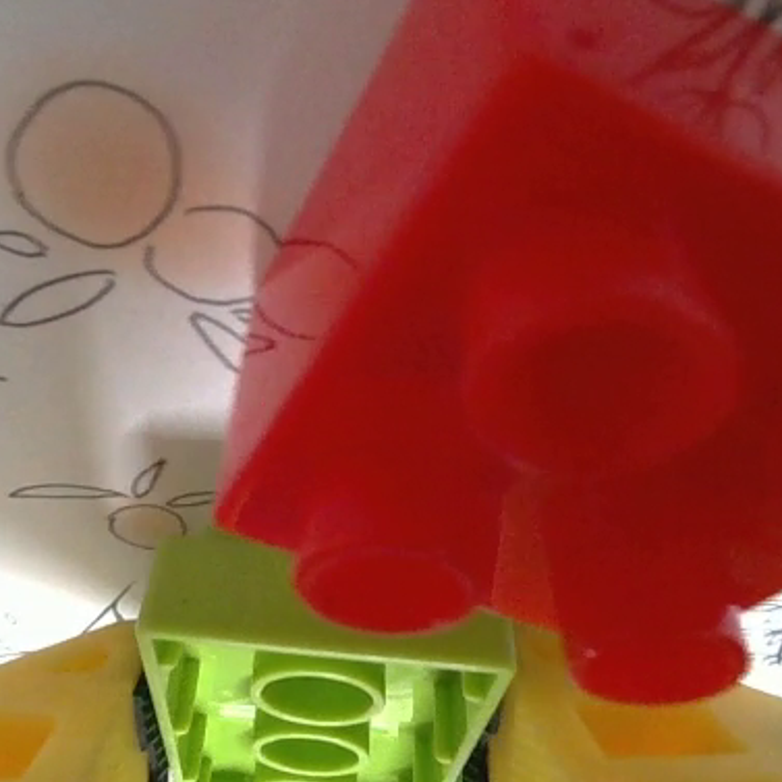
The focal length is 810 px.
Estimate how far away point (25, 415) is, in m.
0.071
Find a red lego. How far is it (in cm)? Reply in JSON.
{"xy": [627, 380], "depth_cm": 2.9}
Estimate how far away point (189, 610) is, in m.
0.072
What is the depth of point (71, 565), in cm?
8.9
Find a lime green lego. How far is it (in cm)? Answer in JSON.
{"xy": [305, 724], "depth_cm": 8.3}
